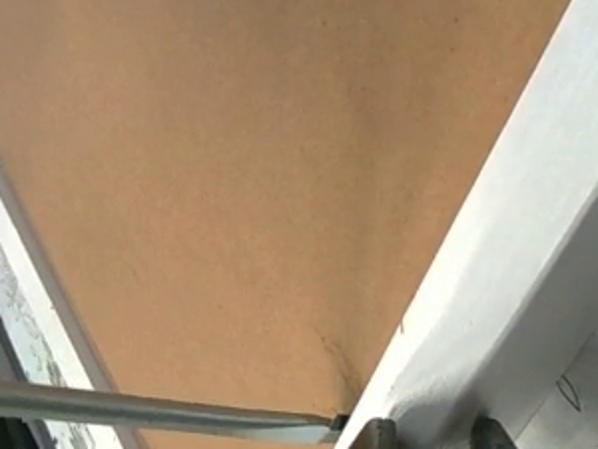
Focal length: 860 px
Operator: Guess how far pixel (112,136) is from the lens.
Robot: Somewhere near 9.6 in.
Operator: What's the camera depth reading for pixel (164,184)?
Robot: 8.7 in or so.
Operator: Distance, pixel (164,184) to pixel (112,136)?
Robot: I'd say 1.2 in.
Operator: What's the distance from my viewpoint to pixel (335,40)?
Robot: Close to 6.3 in.
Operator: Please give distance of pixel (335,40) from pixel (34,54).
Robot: Straight line: 6.2 in.
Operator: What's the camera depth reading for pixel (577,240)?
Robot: Close to 4.5 in.
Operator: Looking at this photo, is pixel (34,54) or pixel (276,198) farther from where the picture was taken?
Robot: The more distant is pixel (34,54).
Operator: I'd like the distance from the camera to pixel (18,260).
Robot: Approximately 12.2 in.
